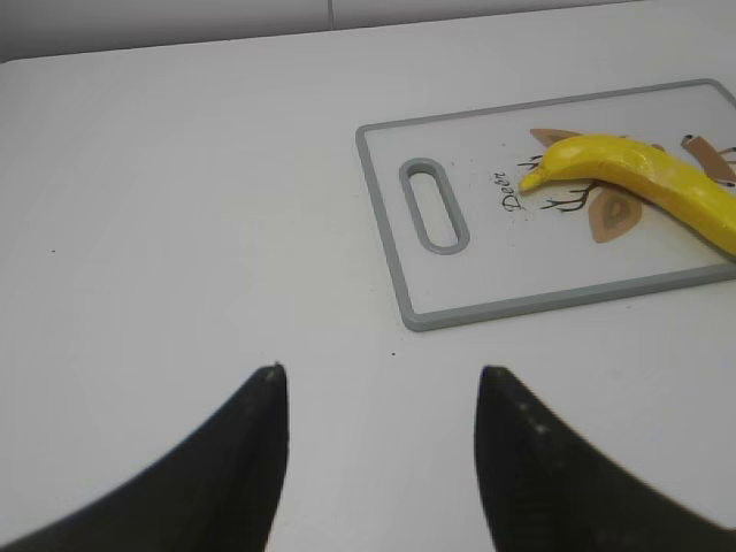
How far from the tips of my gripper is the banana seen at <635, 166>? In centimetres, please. 39.7 cm.
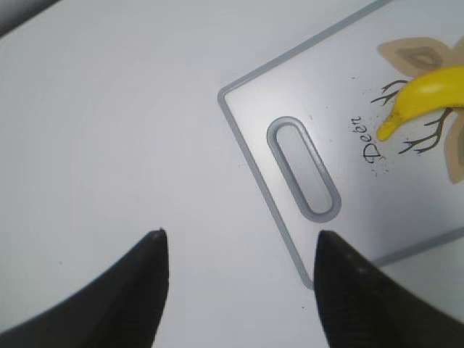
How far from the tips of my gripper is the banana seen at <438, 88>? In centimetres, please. 25.1 cm.
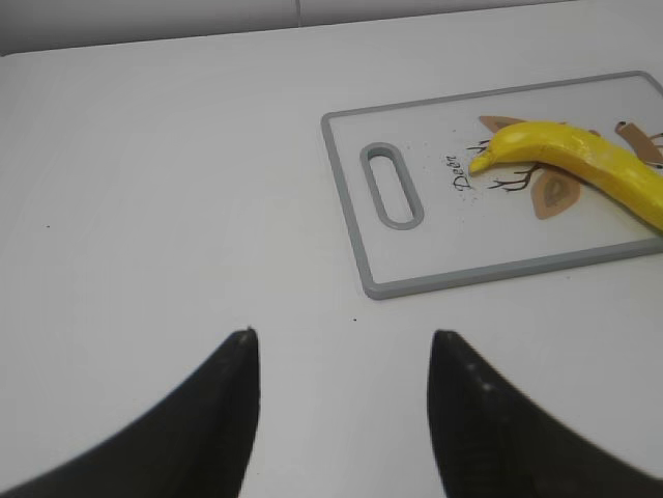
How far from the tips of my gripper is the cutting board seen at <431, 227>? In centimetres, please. 32.2 cm.
